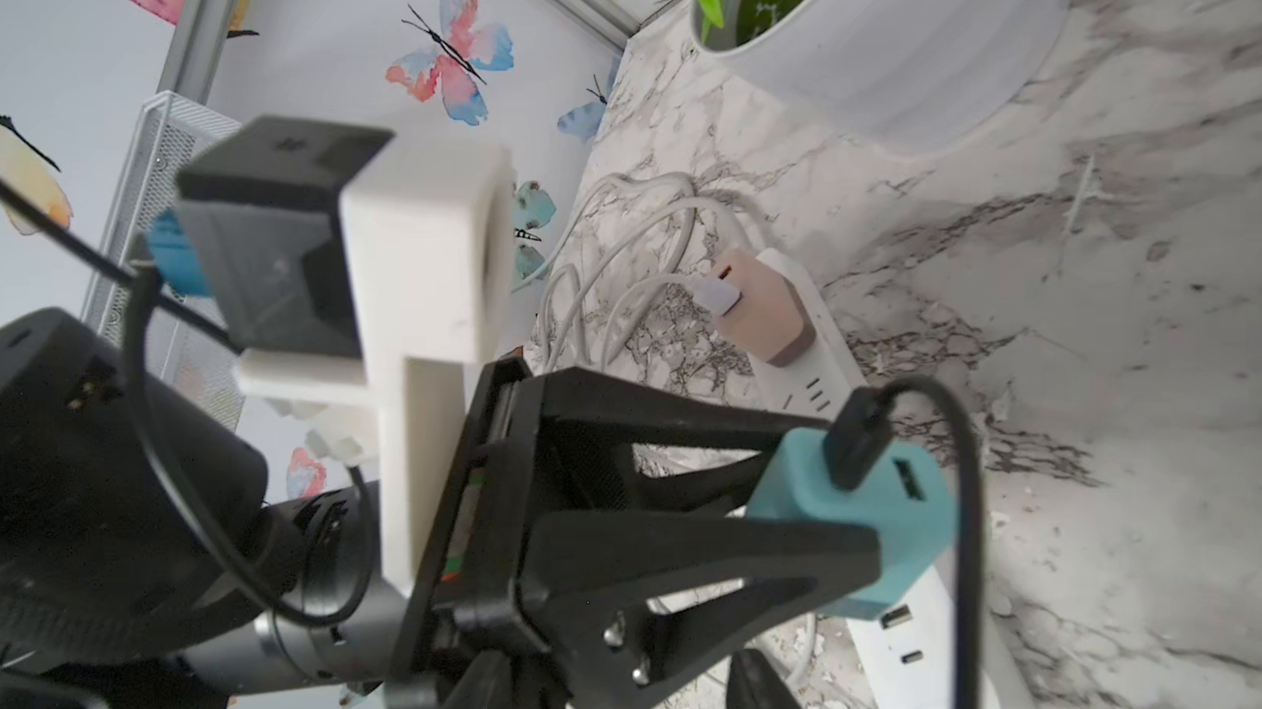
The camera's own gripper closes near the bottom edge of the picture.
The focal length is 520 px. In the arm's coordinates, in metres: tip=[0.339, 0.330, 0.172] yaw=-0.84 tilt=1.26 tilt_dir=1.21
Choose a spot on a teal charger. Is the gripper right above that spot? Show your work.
Teal charger: at (902, 501)
Where the gripper would land: (973, 705)
Error right in the image ≈ 0.036 m (as if seen from straight overhead; perspective puts the point's pixel left of the landing spot)
Error up in the image ≈ 0.033 m
Image right, in the arm's axes = (cos(yaw), sin(yaw)) = (cos(-0.84), sin(-0.84)) = (0.667, -0.745)
Image up, in the arm's axes = (-sin(yaw), cos(yaw)) = (0.745, 0.667)
Move = error right · image right + error up · image up = 0.036 · (0.667, -0.745) + 0.033 · (0.745, 0.667) = (0.049, -0.005) m
New position = tip + move = (0.339, 0.330) + (0.049, -0.005) = (0.388, 0.325) m
Distance to move = √(0.049² + (-0.005)²) = 0.049 m
Lined up (within 0.02 m)? 0.049 ≥ 0.02, so no
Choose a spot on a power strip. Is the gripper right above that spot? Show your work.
Power strip: at (902, 644)
Where the gripper would land: (973, 705)
Error right in the image ≈ -0.017 m
Error up in the image ≈ 0.019 m
Image right, in the arm's axes = (cos(yaw), sin(yaw)) = (cos(-0.84), sin(-0.84)) = (0.667, -0.745)
Image up, in the arm's axes = (-sin(yaw), cos(yaw)) = (0.745, 0.667)
Move = error right · image right + error up · image up = -0.017 · (0.667, -0.745) + 0.019 · (0.745, 0.667) = (0.003, 0.025) m
New position = tip + move = (0.339, 0.330) + (0.003, 0.025) = (0.342, 0.355) m
Distance to move = √(0.003² + 0.025²) = 0.025 m
Lined up (within 0.02 m)? 0.025 ≥ 0.02, so no
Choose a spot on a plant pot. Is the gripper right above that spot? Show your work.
Plant pot: at (922, 33)
Where the gripper would land: (973, 705)
Error right in the image ≈ 0.071 m (as if seen from straight overhead; perspective puts the point's pixel left of the landing spot)
Error up in the image ≈ 0.195 m
Image right, in the arm's axes = (cos(yaw), sin(yaw)) = (cos(-0.84), sin(-0.84)) = (0.667, -0.745)
Image up, in the arm's axes = (-sin(yaw), cos(yaw)) = (0.745, 0.667)
Move = error right · image right + error up · image up = 0.071 · (0.667, -0.745) + 0.195 · (0.745, 0.667) = (0.193, 0.077) m
New position = tip + move = (0.339, 0.330) + (0.193, 0.077) = (0.532, 0.407) m
Distance to move = √(0.193² + 0.077²) = 0.208 m
Lined up (within 0.02 m)? 0.208 ≥ 0.02, so no
